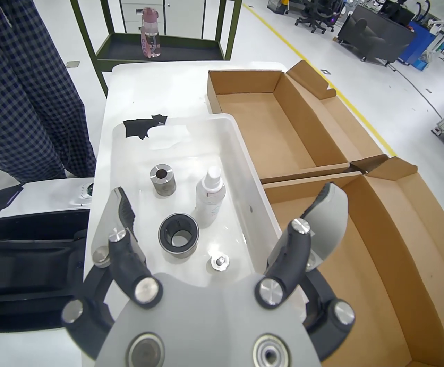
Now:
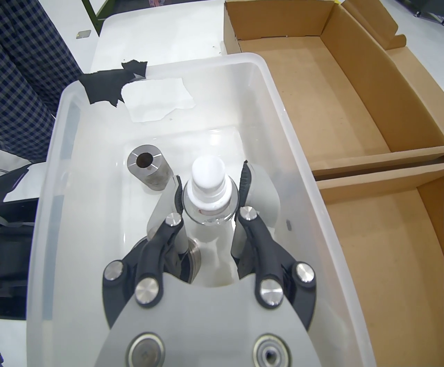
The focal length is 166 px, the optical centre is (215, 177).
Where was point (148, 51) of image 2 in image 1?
[152, 98]
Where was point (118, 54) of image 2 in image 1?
[128, 97]
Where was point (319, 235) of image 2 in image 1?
[262, 206]
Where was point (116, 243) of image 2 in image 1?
[136, 232]
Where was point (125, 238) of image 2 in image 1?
[142, 228]
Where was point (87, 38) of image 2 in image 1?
[76, 68]
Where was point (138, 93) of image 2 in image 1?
[157, 132]
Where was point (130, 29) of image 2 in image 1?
[135, 78]
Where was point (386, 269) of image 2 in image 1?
hidden
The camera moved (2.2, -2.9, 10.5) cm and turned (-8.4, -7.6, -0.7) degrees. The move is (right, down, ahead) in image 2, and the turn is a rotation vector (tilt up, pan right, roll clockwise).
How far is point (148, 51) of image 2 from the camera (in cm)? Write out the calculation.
Same point in image 1: (152, 98)
Lens distortion: small
With the camera's turn undone = (152, 98) rotated by (8.4, 7.6, 0.7) degrees = (173, 69)
Disparity in x = 173 - 148 = 25 px
Pixels from centre = 173 - 215 = -42 px
Depth = (focal length · move right - pixels from centre · move ahead) / disparity = (166 · 2.2 - (-42) · 10.5) / 25 = (365.2 - (-441)) / 25 = 806.2 / 25 = 32.2 cm
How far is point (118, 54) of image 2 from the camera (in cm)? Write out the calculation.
Same point in image 1: (128, 97)
Lens distortion: too large to triangulate
Depth ≈ 31.5 cm
